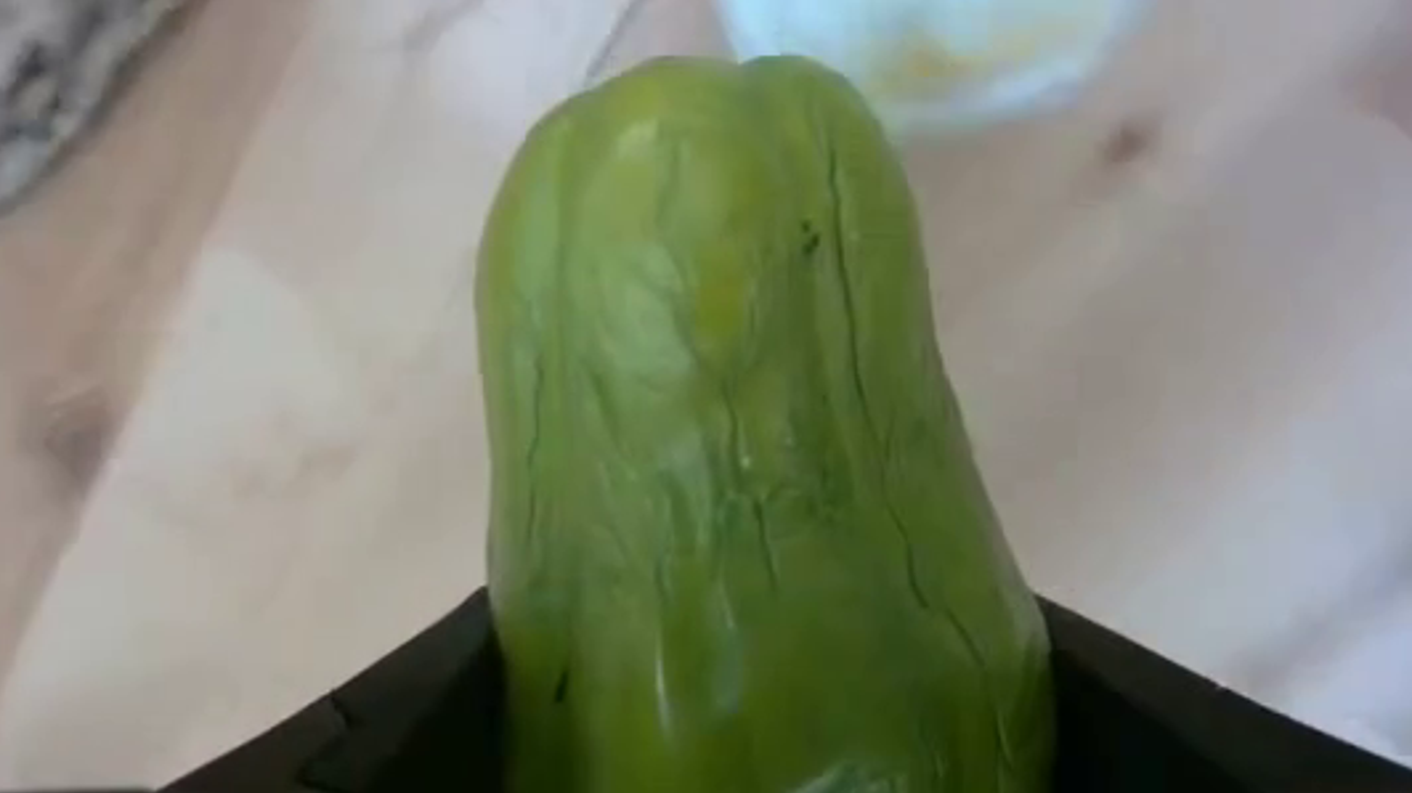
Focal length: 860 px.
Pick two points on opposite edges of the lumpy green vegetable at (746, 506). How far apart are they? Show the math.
Physical span ≈ 4.8 cm
Endpoints: (492, 525), (984, 490)
Span in the image = sqrt((984 - 492)^2 + (525 - 490)^2) = 493 px
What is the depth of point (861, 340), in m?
0.077
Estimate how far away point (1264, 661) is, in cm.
16.8
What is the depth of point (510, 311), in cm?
8.4
